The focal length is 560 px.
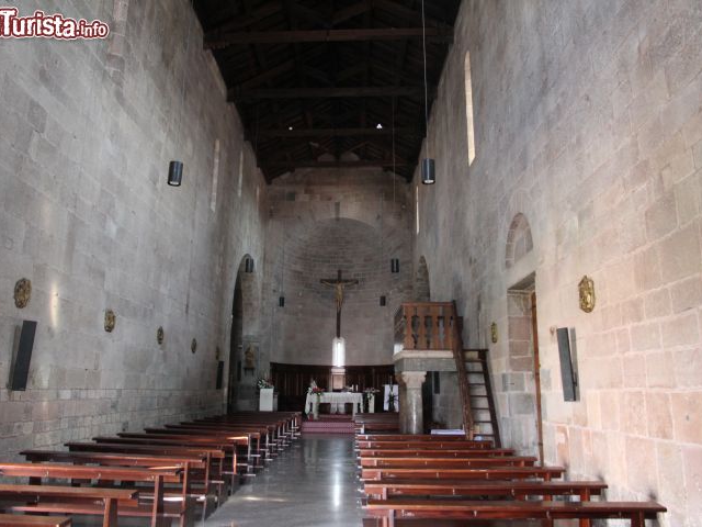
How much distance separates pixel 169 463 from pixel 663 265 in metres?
4.63

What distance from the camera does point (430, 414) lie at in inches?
615

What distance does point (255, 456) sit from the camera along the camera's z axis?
31.0ft

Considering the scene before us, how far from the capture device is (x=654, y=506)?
12.9ft

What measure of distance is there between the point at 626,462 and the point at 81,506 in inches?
178

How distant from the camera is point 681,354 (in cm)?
388

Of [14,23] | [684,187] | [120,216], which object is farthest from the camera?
[120,216]

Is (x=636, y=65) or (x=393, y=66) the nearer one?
(x=636, y=65)

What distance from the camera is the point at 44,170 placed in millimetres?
6494

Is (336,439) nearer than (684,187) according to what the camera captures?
No

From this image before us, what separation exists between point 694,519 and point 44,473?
4.74m

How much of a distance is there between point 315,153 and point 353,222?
3003mm

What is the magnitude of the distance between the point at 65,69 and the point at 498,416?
7767 millimetres

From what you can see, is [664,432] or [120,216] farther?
[120,216]

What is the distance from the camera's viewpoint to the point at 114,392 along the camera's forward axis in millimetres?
8416

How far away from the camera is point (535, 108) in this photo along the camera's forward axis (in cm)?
704

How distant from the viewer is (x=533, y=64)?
281 inches

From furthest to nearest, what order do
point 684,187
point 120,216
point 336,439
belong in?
point 336,439 → point 120,216 → point 684,187

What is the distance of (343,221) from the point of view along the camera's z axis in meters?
21.5

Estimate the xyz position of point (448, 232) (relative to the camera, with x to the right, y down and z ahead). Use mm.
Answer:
(2268, -732, 13193)

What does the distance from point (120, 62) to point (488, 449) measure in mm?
7601

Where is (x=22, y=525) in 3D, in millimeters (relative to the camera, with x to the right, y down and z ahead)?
(-1591, 1267, 2685)

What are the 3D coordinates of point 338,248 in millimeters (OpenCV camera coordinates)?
(-511, -593, 22479)
